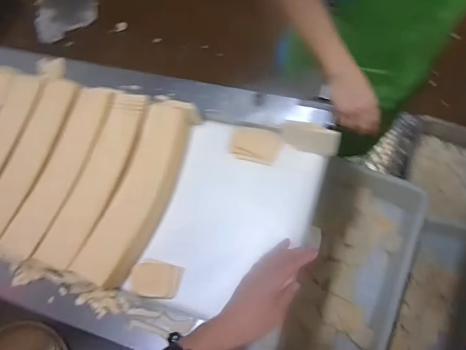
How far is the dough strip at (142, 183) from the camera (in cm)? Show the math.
Edges: (185, 103), (94, 284)
True size ≈ 37.9 cm
Size in pixels = √((185 − 94)² + (284 − 103)²) = 203 px
Focal length ≈ 380 px
Distance from the camera = focal length × true size ÷ size in pixels = 380 × 37.9 ÷ 203 = 70.9 cm
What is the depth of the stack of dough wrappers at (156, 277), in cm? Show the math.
Edges: (128, 279), (181, 279)
True size ≈ 9.5 cm
Size in pixels = 181 − 128 = 53 px
Distance from the camera = focal length × true size ÷ size in pixels = 380 × 9.5 ÷ 53 = 68.1 cm
